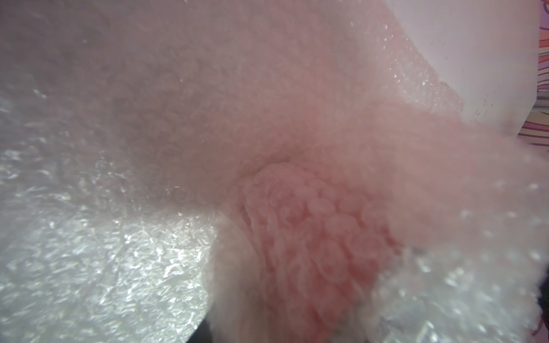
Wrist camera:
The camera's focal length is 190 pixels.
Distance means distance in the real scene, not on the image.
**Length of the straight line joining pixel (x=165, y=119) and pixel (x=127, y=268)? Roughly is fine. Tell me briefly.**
Estimated: 8 cm.

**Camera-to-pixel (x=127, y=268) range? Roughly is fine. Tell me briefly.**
About 10 cm.

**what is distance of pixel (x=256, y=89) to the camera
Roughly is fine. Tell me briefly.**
Roughly 10 cm.

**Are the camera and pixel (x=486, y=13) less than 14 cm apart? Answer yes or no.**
no

